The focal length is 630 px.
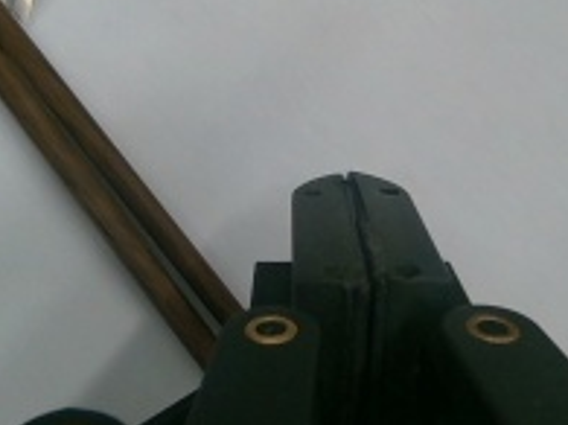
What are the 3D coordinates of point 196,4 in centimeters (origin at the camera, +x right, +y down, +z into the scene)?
(-2.4, -5.7, 16.9)

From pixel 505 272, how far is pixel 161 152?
0.09m

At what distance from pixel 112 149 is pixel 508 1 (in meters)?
0.12

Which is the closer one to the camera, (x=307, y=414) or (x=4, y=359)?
(x=307, y=414)

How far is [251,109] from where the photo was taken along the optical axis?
0.16 m

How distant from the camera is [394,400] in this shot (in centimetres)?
7.9

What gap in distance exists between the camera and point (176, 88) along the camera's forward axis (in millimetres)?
157

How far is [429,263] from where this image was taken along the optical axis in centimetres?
8.1

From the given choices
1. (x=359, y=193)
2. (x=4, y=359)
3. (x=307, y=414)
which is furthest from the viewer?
(x=4, y=359)

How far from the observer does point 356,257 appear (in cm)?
8.3

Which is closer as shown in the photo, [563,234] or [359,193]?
[359,193]

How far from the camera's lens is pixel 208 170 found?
5.84 inches

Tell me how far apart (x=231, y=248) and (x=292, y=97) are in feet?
0.14

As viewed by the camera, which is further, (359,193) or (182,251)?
(182,251)

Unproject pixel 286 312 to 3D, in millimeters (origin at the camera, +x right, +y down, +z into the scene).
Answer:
(0, 12, 75)

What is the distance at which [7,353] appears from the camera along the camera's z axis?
0.13 meters

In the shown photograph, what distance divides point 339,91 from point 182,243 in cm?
5.8

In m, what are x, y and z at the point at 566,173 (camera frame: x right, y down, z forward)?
(0.072, -0.010, 0.159)

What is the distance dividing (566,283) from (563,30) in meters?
0.08

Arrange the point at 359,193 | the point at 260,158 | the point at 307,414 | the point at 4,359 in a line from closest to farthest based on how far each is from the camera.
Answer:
the point at 307,414 → the point at 359,193 → the point at 4,359 → the point at 260,158

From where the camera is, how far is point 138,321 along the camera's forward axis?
0.432 ft

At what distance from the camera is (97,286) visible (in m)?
0.13

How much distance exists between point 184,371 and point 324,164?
5.8 centimetres
